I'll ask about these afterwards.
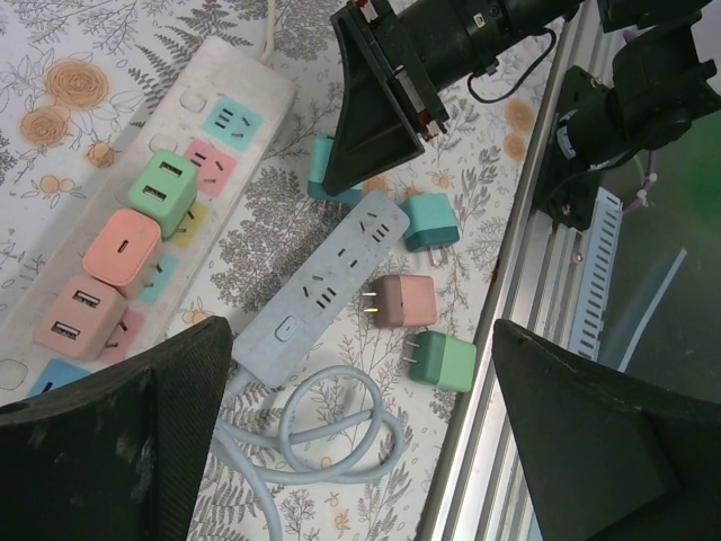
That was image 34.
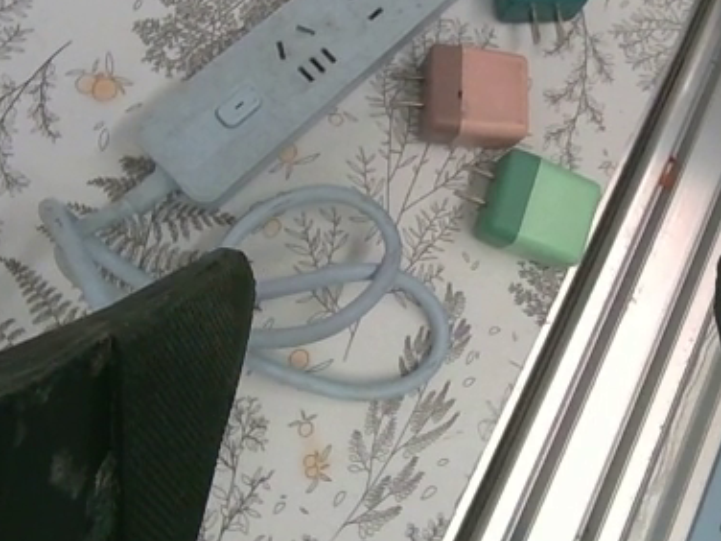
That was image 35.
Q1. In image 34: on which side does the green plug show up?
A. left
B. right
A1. A

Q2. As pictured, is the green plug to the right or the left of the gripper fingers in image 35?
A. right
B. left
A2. A

